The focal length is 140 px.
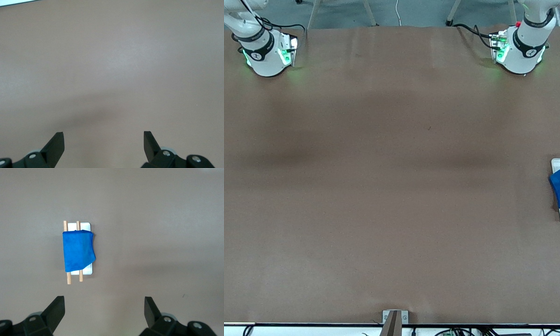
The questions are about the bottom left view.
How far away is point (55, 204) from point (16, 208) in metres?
0.179

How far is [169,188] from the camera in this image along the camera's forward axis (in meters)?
0.605

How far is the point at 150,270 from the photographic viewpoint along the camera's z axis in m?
0.650

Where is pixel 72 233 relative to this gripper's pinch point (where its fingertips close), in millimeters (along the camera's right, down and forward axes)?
(-139, -137, 335)

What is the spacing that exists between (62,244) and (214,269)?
0.737 metres

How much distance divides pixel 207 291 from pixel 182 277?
0.146 metres

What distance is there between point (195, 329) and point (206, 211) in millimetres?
689

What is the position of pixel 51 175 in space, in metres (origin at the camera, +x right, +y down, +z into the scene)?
(-0.271, -0.343, 0.594)

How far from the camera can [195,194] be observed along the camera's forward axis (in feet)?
1.999

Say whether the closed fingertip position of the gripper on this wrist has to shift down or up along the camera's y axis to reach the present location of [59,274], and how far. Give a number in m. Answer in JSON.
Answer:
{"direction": "down", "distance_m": 0.041}

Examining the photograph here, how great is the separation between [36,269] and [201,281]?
0.804 m

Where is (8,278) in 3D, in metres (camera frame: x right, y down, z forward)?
(-0.504, 0.122, 0.648)

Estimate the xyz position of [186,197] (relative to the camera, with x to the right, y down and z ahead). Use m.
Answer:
(0.333, -0.252, 0.611)

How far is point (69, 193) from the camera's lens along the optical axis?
604 millimetres

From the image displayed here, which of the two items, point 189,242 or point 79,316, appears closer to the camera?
point 189,242

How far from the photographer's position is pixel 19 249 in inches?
24.89

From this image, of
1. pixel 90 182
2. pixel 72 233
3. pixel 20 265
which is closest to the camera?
pixel 72 233

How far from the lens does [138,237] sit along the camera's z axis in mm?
631

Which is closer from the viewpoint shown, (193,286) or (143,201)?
(143,201)

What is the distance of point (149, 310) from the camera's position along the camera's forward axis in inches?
5.18

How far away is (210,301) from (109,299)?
50.3cm

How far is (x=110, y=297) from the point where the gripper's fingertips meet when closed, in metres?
0.525

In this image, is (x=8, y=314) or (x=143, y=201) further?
(x=8, y=314)

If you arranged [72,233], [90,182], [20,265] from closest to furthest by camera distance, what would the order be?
[72,233] → [90,182] → [20,265]

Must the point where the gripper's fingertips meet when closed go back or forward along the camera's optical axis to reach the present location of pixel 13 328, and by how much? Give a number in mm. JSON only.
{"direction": "back", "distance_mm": 59}

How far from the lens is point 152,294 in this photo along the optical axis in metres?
0.666

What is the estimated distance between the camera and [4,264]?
640 mm
